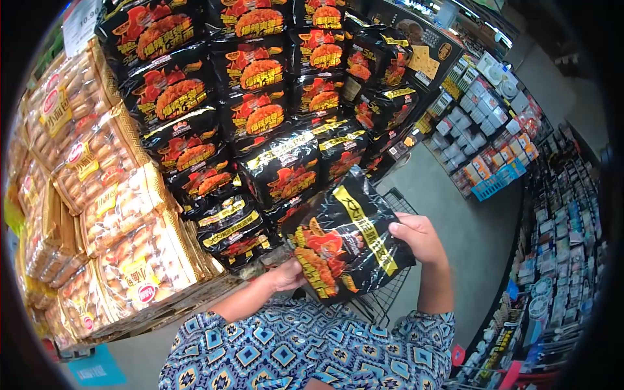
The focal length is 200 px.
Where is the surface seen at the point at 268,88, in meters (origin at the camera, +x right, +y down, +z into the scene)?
(-0.107, -0.275, 0.462)

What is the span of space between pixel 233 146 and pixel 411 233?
48.0 cm

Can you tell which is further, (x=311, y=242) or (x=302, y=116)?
(x=302, y=116)

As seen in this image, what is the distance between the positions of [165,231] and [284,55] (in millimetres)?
535

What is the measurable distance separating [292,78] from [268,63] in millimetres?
94

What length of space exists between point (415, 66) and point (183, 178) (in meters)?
0.814

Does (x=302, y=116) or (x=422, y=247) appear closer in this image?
(x=422, y=247)

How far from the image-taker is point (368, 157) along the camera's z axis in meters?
0.697

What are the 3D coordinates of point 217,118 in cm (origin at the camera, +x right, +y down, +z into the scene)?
(-22.4, -18.4, 42.5)

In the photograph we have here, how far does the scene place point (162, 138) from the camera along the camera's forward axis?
1.125 feet

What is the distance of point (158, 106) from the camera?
28.8 cm

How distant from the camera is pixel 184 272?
36.0 cm

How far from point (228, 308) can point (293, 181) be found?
1.244ft

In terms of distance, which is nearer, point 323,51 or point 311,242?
point 311,242

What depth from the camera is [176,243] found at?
0.375 metres

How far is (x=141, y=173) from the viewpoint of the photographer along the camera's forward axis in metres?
0.377

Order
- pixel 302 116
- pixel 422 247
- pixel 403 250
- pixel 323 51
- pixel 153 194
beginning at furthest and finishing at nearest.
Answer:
pixel 302 116
pixel 323 51
pixel 153 194
pixel 403 250
pixel 422 247

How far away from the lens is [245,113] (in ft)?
1.525

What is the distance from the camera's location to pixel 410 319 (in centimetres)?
37.4

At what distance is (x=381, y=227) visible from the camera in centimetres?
33.0

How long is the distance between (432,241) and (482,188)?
2.410 m

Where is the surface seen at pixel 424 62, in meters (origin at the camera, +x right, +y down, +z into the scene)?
(0.383, -0.443, 0.475)

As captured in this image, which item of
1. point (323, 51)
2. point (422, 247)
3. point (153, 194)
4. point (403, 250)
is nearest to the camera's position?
point (422, 247)
